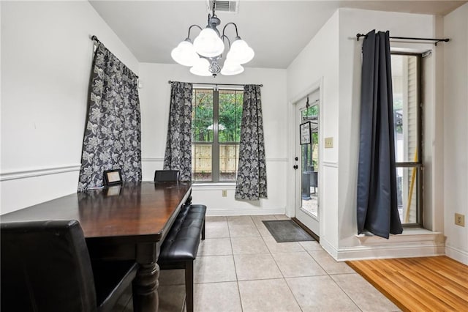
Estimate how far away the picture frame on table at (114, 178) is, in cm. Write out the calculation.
Endpoints: (103, 177), (122, 177)
Actual size ≈ 21.5 cm
Apparent size = 122 - 103 = 19 px
Focal length ≈ 210 px
Distance from the camera = focal length * actual size / apparent size = 210 * 21.5 / 19 = 237.6 cm
